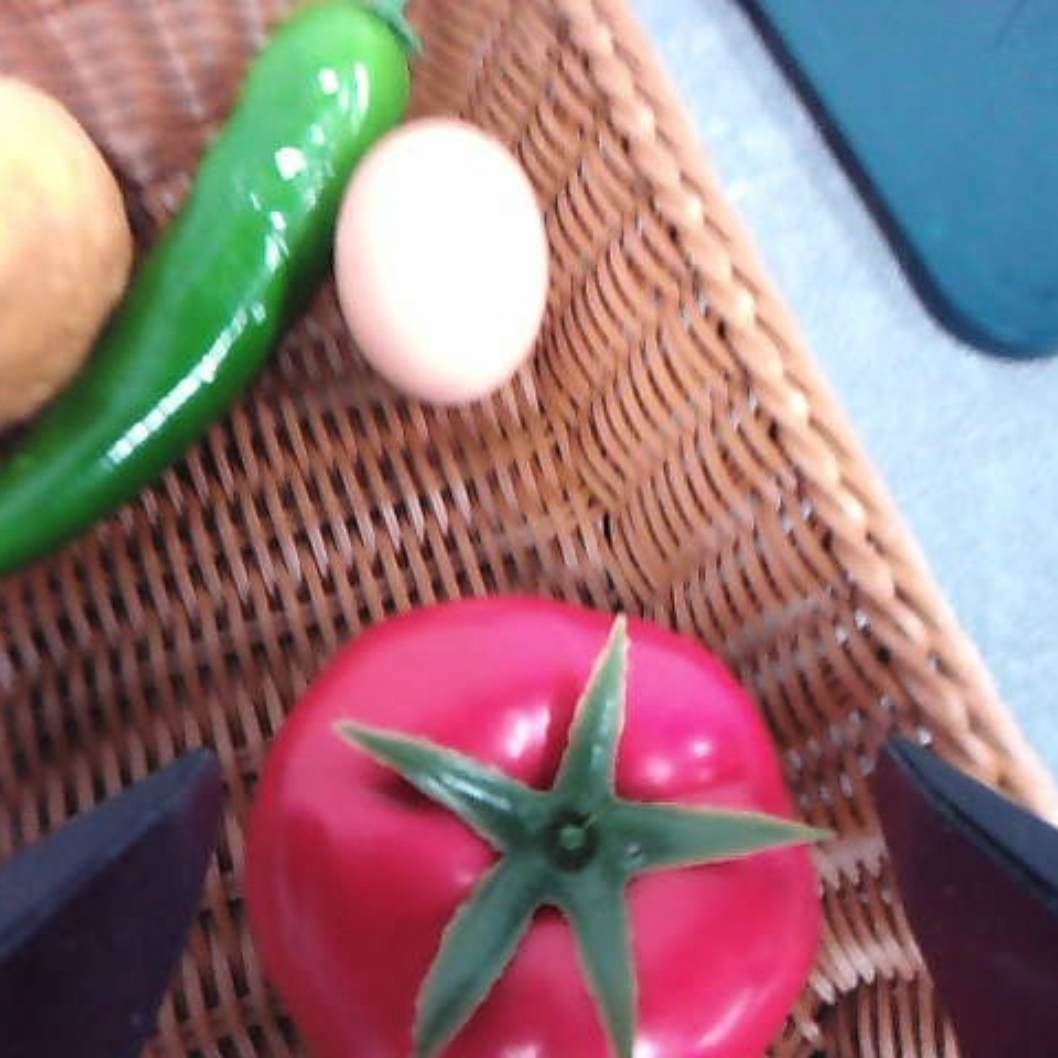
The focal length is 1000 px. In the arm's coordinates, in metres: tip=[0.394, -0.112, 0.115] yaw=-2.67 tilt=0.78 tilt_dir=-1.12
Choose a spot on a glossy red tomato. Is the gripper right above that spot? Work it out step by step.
Glossy red tomato: pixel (536, 847)
Going straight down, the gripper lands at: (559, 779)
Error right in the picture ~ -0.003 m
Error up in the picture ~ -0.008 m
Picture right, in the arm's axes = (cos(yaw), sin(yaw)) = (cos(-2.67), sin(-2.67)) = (-0.891, -0.454)
Picture up, in the arm's axes = (-sin(yaw), cos(yaw)) = (0.454, -0.891)
Move = error right * picture right + error up * picture up = -0.003 * (-0.891, -0.454) + (-0.008) * (0.454, -0.891) = (-0.001, 0.008) m
Goal = tip + move = (0.394, -0.112) + (-0.001, 0.008) = (0.393, -0.104) m
Length of the move = sqrt((-0.001)**2 + 0.008**2) = 0.008 m
Lined up (within 0.02 m)? 0.008 < 0.02, so yes
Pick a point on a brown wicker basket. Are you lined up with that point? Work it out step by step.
Brown wicker basket: pixel (715, 441)
Going straight down, the gripper lands at: (559, 779)
Error right in the picture ~ 0.031 m
Error up in the picture ~ 0.067 m
Picture right, in the arm's axes = (cos(yaw), sin(yaw)) = (cos(-2.67), sin(-2.67)) = (-0.891, -0.454)
Picture up, in the arm's axes = (-sin(yaw), cos(yaw)) = (0.454, -0.891)
Move = error right * picture right + error up * picture up = 0.031 * (-0.891, -0.454) + 0.067 * (0.454, -0.891) = (0.003, -0.074) m
Goal = tip + move = (0.394, -0.112) + (0.003, -0.074) = (0.397, -0.186) m
Length of the move = sqrt(0.003**2 + (-0.074)**2) = 0.074 m
Lined up (within 0.02 m)? 0.074 >= 0.02, so no
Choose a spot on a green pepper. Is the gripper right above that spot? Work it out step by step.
Green pepper: pixel (184, 331)
Going straight down, the gripper lands at: (559, 779)
Error right in the picture ~ -0.073 m
Error up in the picture ~ 0.097 m
Picture right, in the arm's axes = (cos(yaw), sin(yaw)) = (cos(-2.67), sin(-2.67)) = (-0.891, -0.454)
Picture up, in the arm's axes = (-sin(yaw), cos(yaw)) = (0.454, -0.891)
Move = error right * picture right + error up * picture up = -0.073 * (-0.891, -0.454) + 0.097 * (0.454, -0.891) = (0.109, -0.053) m
Goal = tip + move = (0.394, -0.112) + (0.109, -0.053) = (0.503, -0.165) m
Length of the move = sqrt(0.109**2 + (-0.053)**2) = 0.121 m
Lined up (within 0.02 m)? 0.121 >= 0.02, so no
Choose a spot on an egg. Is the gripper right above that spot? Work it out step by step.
Egg: pixel (441, 258)
Going straight down, the gripper lands at: (559, 779)
Error right in the picture ~ -0.021 m
Error up in the picture ~ 0.106 m
Picture right, in the arm's axes = (cos(yaw), sin(yaw)) = (cos(-2.67), sin(-2.67)) = (-0.891, -0.454)
Picture up, in the arm's axes = (-sin(yaw), cos(yaw)) = (0.454, -0.891)
Move = error right * picture right + error up * picture up = -0.021 * (-0.891, -0.454) + 0.106 * (0.454, -0.891) = (0.067, -0.085) m
Goal = tip + move = (0.394, -0.112) + (0.067, -0.085) = (0.461, -0.197) m
Length of the move = sqrt(0.067**2 + (-0.085)**2) = 0.108 m
Lined up (within 0.02 m)? 0.108 >= 0.02, so no
